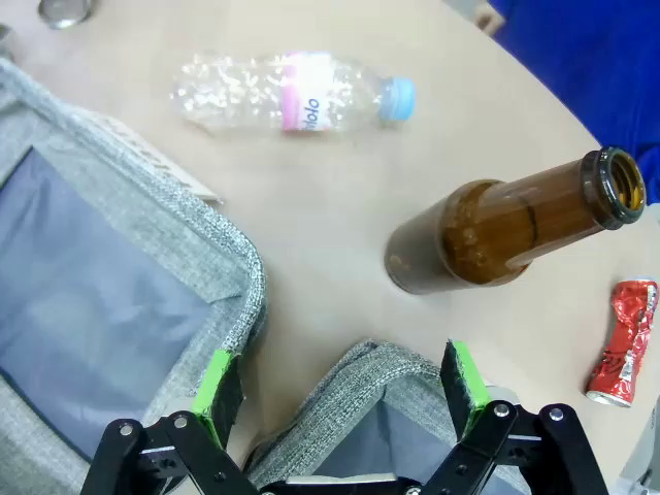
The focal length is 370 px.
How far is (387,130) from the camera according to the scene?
289 mm

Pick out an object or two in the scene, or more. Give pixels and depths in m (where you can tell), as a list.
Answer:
- brown glass bottle (505,226)
- dented red can (621,342): 0.270 m

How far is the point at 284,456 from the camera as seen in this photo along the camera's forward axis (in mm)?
168

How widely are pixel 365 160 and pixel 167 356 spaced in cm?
20.6

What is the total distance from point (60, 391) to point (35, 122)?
218 millimetres

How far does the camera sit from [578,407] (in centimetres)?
28.5

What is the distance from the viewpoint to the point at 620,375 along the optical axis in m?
0.25

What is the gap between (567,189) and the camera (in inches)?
4.35

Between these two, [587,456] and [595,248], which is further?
[595,248]

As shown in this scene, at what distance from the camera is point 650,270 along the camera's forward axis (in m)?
0.32

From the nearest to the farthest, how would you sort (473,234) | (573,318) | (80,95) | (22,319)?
(473,234)
(22,319)
(80,95)
(573,318)

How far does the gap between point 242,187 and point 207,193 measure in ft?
0.09

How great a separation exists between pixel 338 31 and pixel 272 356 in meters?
0.28

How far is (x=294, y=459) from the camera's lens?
16.6cm

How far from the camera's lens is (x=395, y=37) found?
30.4 cm

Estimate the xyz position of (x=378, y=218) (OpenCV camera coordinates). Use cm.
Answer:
(3.6, -2.8, 27.8)

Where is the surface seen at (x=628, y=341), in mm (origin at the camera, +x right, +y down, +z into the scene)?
(279, 81, 263)
